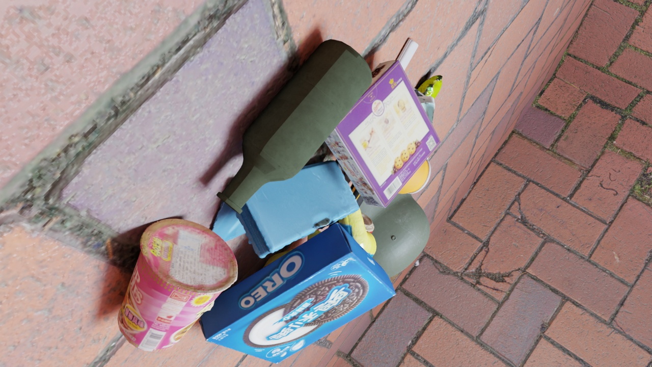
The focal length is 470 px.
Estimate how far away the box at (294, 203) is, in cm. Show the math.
Edge pixels: (216, 234), (342, 172)
Real span ~ 19.0 cm
Apparent span = sqrt((342 - 216)**2 + (234 - 172)**2) = 140 px
Depth = focal length * real span / apparent span = 470 * 19.0 / 140 = 63.8 cm
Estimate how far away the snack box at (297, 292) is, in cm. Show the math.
Edge pixels: (208, 341), (360, 246)
Real span ~ 26.8 cm
Apparent span = sqrt((360 - 208)**2 + (341 - 246)**2) = 179 px
Depth = focal length * real span / apparent span = 470 * 26.8 / 179 = 70.4 cm
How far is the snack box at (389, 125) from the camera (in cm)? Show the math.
Edge pixels: (398, 61), (381, 206)
Real span ~ 20.1 cm
Apparent span = sqrt((398 - 381)**2 + (206 - 61)**2) = 146 px
Depth = focal length * real span / apparent span = 470 * 20.1 / 146 = 64.7 cm
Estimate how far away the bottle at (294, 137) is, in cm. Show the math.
Edge pixels: (355, 50), (227, 205)
Real span ~ 21.4 cm
Apparent span = sqrt((355 - 227)**2 + (205 - 50)**2) = 201 px
Depth = focal length * real span / apparent span = 470 * 21.4 / 201 = 50.0 cm
